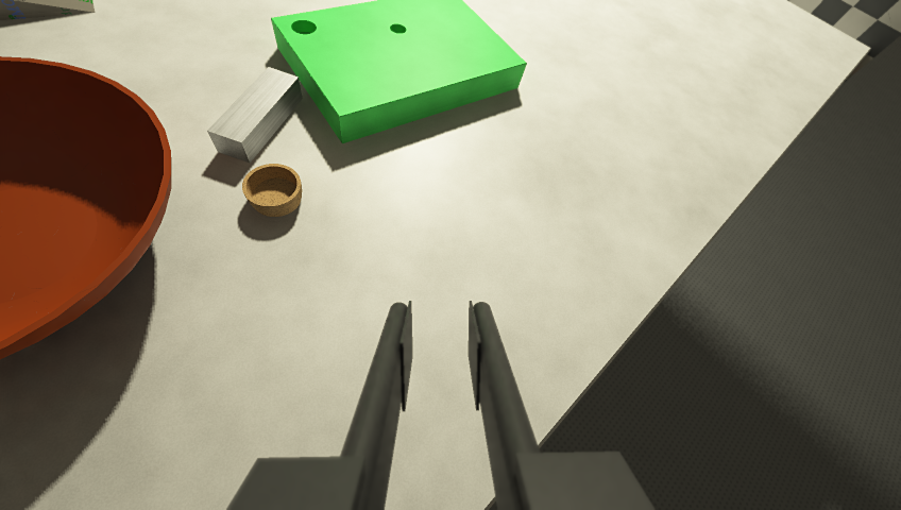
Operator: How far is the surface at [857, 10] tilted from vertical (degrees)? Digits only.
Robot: 0
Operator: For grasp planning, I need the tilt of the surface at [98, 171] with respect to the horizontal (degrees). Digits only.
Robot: 30
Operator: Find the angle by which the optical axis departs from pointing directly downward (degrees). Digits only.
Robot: 31
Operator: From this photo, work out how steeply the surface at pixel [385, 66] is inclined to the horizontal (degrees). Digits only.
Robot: 0
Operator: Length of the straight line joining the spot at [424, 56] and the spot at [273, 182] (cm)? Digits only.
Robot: 14.9
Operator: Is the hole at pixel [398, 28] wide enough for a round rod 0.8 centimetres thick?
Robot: yes
